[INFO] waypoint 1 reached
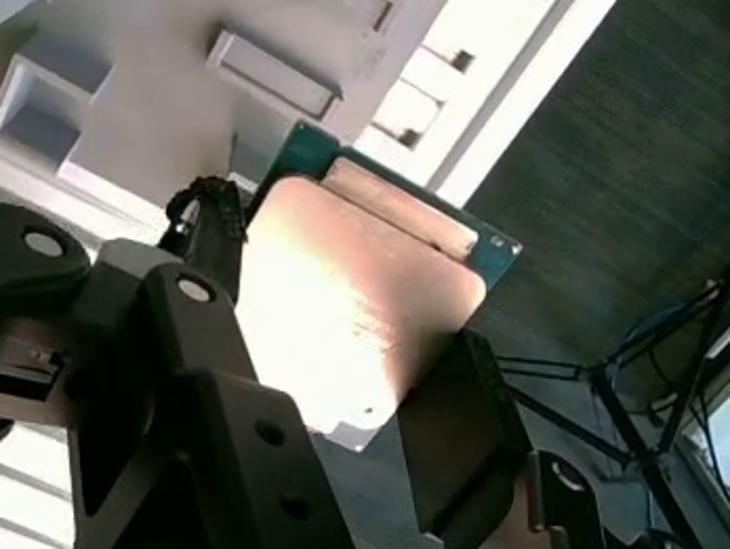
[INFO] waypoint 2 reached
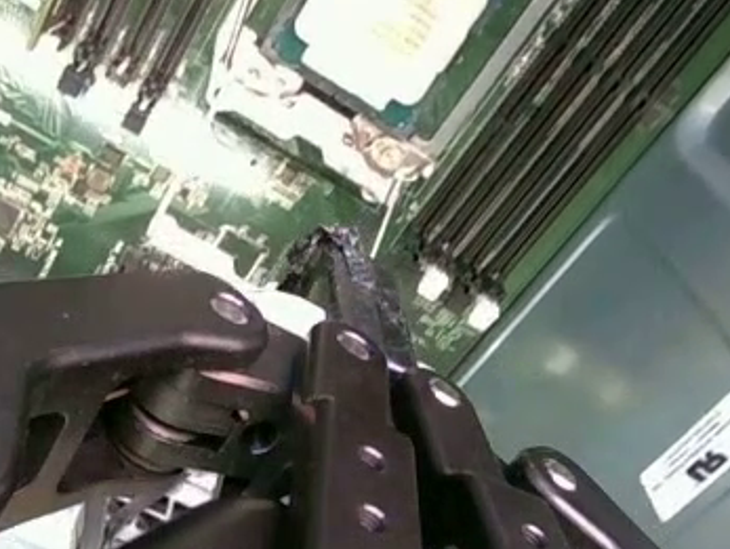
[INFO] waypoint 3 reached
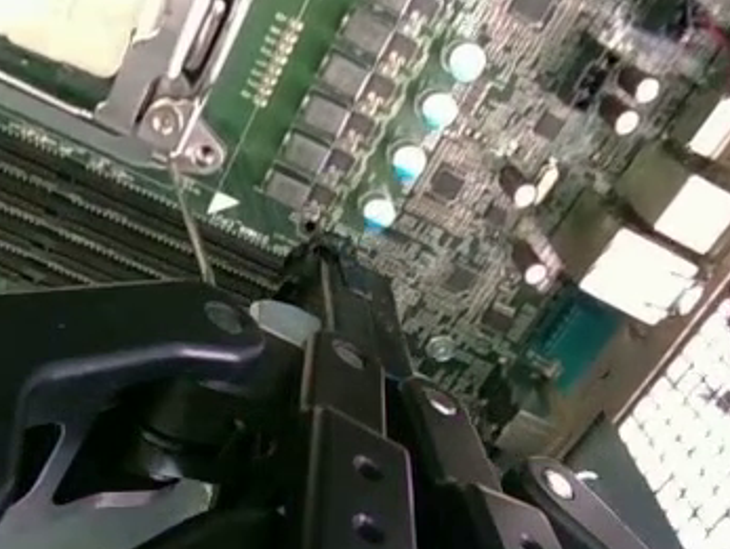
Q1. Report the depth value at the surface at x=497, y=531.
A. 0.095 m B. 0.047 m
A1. A

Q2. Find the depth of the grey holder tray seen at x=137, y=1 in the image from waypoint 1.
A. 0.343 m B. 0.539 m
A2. A

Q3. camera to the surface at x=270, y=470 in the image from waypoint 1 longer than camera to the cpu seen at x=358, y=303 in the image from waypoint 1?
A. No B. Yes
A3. A

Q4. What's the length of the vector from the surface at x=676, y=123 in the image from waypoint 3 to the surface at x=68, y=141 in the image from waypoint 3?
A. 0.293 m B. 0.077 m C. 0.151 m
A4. C

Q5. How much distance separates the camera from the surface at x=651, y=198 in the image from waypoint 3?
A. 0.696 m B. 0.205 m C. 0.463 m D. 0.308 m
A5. B

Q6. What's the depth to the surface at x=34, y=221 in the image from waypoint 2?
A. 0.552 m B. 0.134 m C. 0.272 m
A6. C

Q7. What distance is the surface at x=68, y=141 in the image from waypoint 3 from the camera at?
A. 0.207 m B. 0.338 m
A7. A

